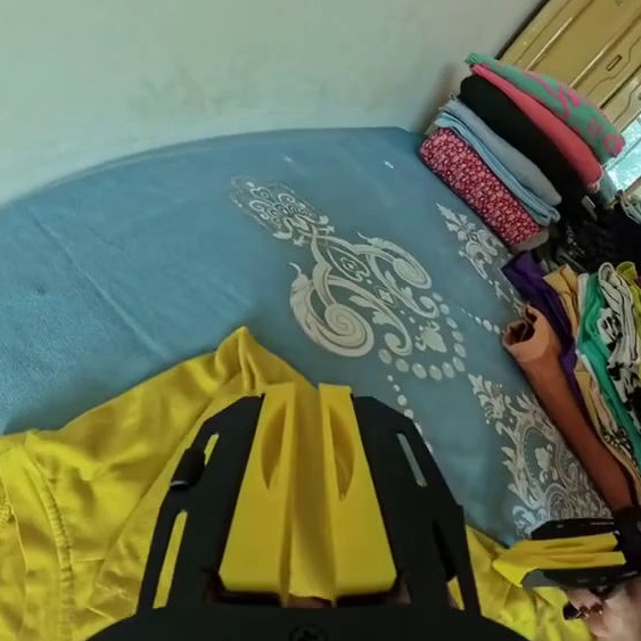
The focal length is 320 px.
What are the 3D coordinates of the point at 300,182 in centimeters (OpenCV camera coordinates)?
(-3.4, -24.5, 55.1)

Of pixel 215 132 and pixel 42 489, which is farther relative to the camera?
pixel 215 132

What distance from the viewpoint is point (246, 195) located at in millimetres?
464

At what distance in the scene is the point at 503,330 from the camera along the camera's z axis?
1.886 feet

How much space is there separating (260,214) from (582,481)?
73.9 centimetres

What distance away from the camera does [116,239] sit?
32.2 centimetres

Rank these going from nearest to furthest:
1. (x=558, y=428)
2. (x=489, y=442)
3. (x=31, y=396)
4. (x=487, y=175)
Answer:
(x=31, y=396) < (x=489, y=442) < (x=558, y=428) < (x=487, y=175)

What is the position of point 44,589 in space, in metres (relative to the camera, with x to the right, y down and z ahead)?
(-0.197, 0.173, 0.115)

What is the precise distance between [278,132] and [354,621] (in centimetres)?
79.5

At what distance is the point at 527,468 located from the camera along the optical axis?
39.3 centimetres

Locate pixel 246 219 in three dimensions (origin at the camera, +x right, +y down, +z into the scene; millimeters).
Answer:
(-98, -141, 429)

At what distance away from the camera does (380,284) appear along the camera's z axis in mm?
469

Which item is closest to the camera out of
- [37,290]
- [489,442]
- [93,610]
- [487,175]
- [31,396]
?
[93,610]

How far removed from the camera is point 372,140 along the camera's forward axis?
88.9cm

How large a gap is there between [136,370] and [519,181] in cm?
102.8

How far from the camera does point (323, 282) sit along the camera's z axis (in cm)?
41.5

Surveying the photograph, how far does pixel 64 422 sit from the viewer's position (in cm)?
19.5

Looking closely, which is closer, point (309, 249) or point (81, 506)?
point (81, 506)

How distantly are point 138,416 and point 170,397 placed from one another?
1.17 inches

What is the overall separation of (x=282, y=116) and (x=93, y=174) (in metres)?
0.449

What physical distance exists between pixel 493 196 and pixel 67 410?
105.0 cm

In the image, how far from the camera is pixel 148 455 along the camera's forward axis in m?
0.203

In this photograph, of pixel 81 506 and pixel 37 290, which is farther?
pixel 37 290
